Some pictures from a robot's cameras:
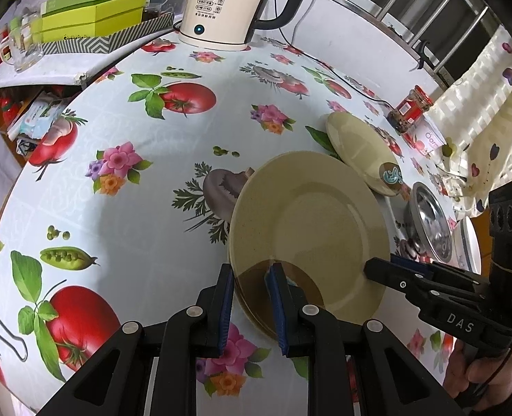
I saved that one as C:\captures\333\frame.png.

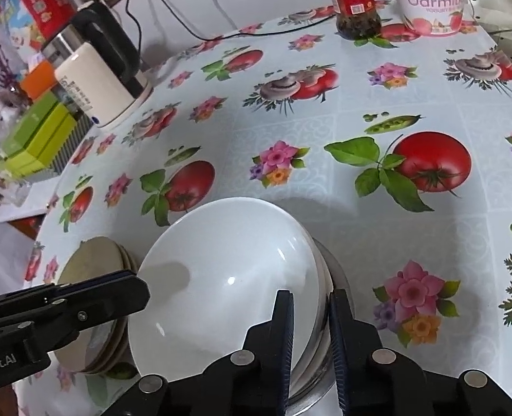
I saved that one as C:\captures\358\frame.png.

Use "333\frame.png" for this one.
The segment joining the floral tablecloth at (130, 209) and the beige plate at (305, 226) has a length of 0.134 m.
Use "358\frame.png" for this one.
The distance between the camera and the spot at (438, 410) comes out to 0.053 m.
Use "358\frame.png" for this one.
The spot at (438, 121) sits 0.232 m from the camera.
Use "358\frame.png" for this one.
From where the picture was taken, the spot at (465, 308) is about 0.149 m away.
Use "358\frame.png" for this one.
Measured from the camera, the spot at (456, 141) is 0.212 m away.
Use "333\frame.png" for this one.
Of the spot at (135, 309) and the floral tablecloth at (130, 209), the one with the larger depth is the floral tablecloth at (130, 209).
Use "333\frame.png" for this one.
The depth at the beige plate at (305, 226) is 0.157 m.
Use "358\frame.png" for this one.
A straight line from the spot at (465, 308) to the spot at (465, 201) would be 0.082 m long.
